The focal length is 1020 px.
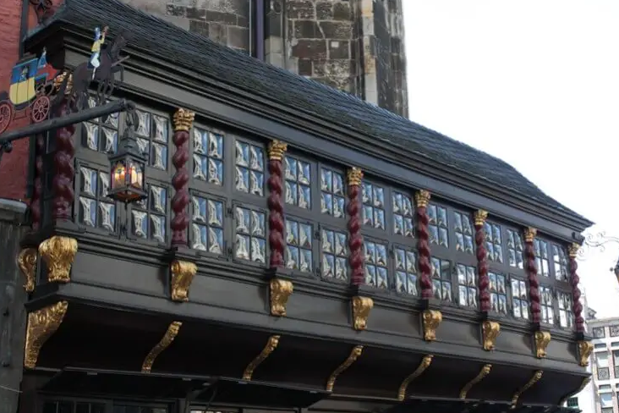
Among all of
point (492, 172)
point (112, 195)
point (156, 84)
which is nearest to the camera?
point (112, 195)

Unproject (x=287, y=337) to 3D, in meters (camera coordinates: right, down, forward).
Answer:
(-0.26, 1.59, 12.42)

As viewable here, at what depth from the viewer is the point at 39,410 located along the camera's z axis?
414 inches

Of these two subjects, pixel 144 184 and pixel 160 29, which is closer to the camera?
pixel 144 184

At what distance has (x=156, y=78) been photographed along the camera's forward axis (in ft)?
38.0

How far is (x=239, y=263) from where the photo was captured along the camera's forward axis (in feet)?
39.3

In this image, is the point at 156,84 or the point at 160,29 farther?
the point at 160,29

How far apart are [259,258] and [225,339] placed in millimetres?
1143

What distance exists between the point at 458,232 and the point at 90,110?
321 inches

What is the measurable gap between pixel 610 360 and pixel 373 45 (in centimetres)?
4660

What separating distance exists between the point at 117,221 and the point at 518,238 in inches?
340

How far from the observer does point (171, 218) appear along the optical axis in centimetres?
1142

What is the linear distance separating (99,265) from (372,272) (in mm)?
4725

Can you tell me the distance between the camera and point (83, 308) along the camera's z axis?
403 inches

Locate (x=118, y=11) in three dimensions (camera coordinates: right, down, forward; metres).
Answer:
(-2.58, -2.64, 13.85)

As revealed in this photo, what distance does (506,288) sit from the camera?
1664cm

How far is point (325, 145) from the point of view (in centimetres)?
1373

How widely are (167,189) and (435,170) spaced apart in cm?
533

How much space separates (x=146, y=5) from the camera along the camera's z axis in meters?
20.2

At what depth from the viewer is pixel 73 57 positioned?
10785 millimetres

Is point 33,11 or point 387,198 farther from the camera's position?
point 387,198

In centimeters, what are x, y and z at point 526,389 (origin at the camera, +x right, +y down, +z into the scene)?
(366, 309, 1705)

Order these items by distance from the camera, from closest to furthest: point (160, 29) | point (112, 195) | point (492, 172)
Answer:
point (112, 195), point (160, 29), point (492, 172)
